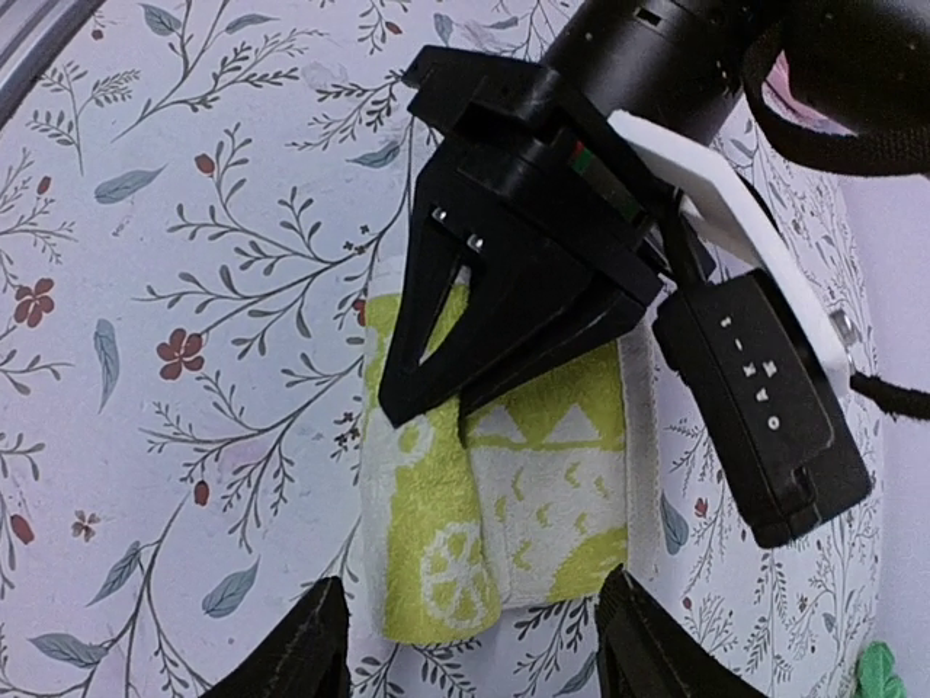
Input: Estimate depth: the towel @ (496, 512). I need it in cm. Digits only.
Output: 16.9
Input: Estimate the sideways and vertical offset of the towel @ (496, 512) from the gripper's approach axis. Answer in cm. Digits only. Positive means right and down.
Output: [0.9, 3.9]
